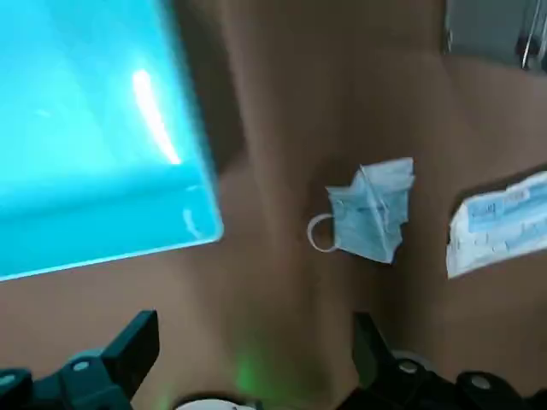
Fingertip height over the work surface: 242 mm
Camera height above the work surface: 351 mm
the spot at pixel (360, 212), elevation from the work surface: 16 mm
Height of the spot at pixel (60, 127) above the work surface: 0 mm
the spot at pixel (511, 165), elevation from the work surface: 0 mm
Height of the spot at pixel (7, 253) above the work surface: 63 mm
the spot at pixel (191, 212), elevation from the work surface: 54 mm
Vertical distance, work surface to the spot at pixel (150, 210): 36 mm
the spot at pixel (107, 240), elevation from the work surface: 75 mm
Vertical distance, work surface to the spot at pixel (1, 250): 57 mm
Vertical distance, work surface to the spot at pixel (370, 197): 17 mm
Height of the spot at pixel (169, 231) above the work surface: 80 mm
